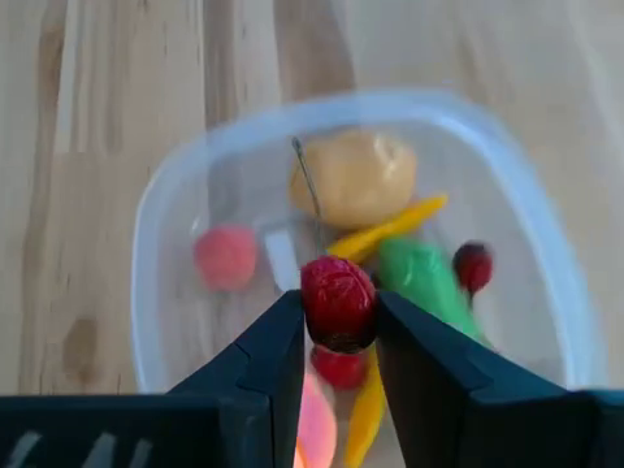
How wide does the pink ball at (x=225, y=246) measure? Answer in a sentence.
I'd estimate 3.1 centimeters.

Give the depth of the cherry at (x=338, y=287) relative to the camera. Tell me briefly.
Depth: 10.3 centimeters.

